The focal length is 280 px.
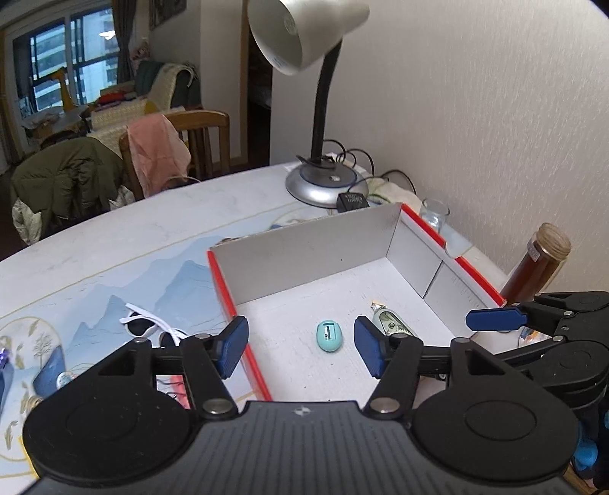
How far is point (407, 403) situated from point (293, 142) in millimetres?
1108

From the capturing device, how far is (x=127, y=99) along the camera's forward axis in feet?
6.690

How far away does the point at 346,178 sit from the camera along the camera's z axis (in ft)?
1.988

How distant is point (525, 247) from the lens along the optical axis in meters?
0.473

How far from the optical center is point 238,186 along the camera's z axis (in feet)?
2.024

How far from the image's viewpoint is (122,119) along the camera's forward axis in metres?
1.922

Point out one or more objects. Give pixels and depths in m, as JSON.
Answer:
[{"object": "pale green correction-tape dispenser", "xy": [392, 324], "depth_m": 0.357}, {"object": "desk lamp", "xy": [324, 182], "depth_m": 0.584}, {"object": "teal egg-shaped pencil sharpener", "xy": [329, 335], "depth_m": 0.336}]

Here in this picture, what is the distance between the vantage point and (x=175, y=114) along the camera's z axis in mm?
964

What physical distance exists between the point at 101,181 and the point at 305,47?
1058 millimetres

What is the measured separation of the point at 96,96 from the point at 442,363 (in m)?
5.155

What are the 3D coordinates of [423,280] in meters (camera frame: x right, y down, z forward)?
(0.183, 0.039, 0.400)

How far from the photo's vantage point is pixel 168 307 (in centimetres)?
37.1

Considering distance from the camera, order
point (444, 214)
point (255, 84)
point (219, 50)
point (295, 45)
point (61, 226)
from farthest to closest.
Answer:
1. point (255, 84)
2. point (219, 50)
3. point (61, 226)
4. point (444, 214)
5. point (295, 45)

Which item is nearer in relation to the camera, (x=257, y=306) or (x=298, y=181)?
(x=257, y=306)

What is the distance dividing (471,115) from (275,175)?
477mm

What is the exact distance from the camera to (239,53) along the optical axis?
167.6cm

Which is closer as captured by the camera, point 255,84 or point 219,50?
point 219,50

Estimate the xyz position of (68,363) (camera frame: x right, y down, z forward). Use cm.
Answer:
(-32.4, 15.3, 27.5)
